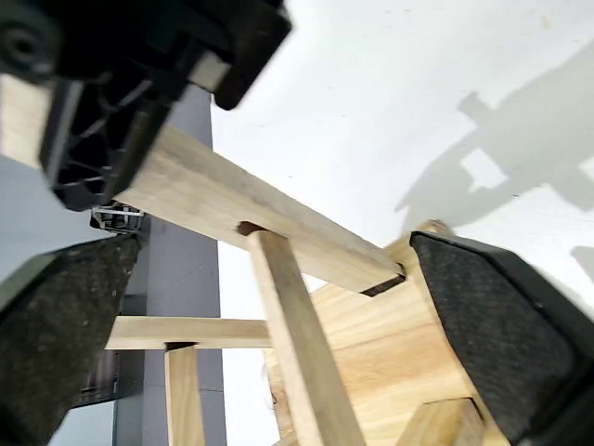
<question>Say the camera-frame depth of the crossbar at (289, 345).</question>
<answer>4.2 in from the camera.</answer>
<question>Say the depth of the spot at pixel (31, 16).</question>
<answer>2.1 in from the camera.</answer>
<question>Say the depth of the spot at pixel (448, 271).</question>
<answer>3.0 in from the camera.</answer>
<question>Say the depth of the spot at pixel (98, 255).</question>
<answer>3.0 in from the camera.</answer>
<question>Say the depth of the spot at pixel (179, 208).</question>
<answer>4.6 in from the camera.</answer>
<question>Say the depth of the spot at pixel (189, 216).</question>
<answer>4.8 in from the camera.</answer>
